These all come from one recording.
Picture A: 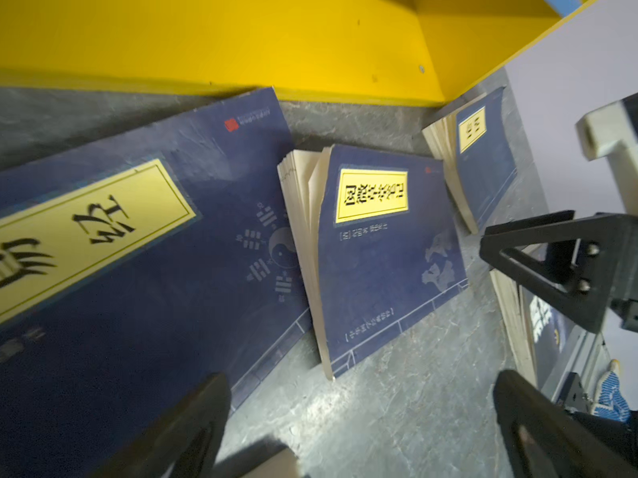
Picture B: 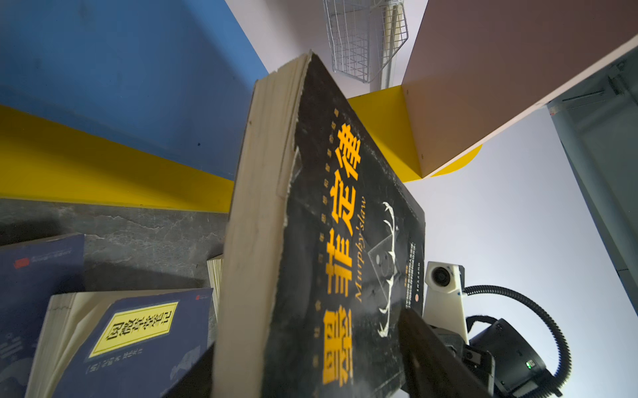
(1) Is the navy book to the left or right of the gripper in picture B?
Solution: left
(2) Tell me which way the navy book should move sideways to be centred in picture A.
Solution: left
